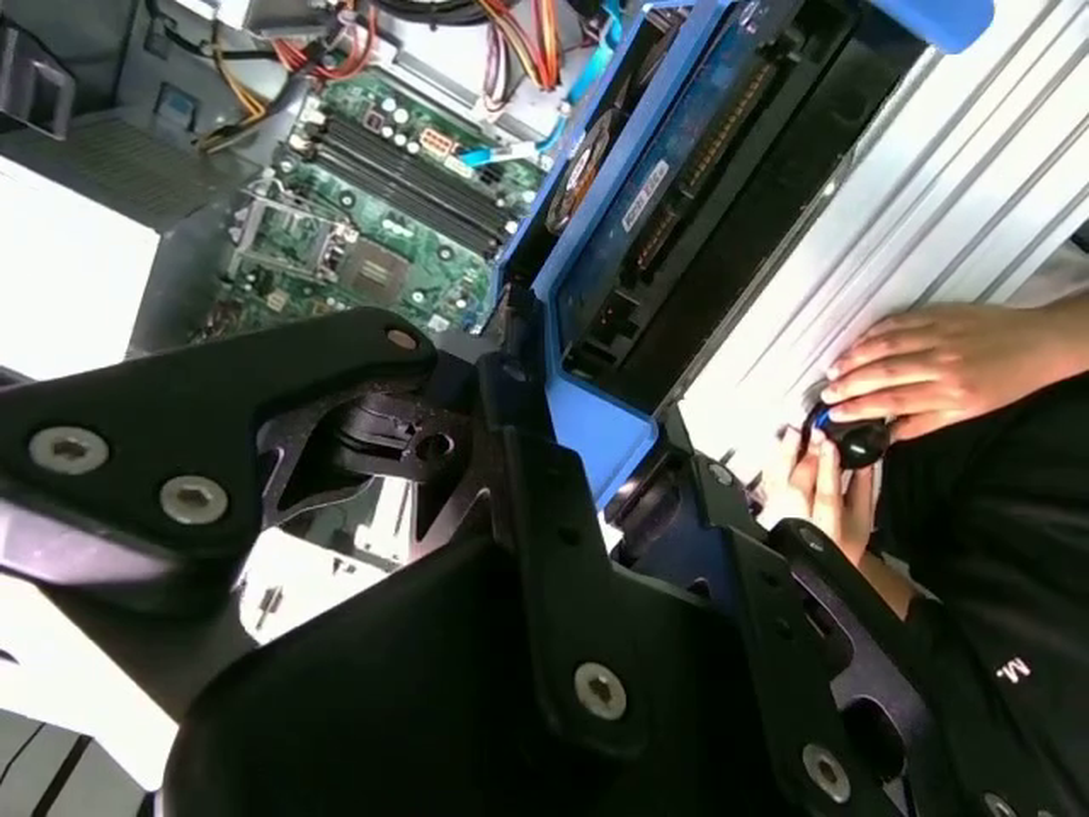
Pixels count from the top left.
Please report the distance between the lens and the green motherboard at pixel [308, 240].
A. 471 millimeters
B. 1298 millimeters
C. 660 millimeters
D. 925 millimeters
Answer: A
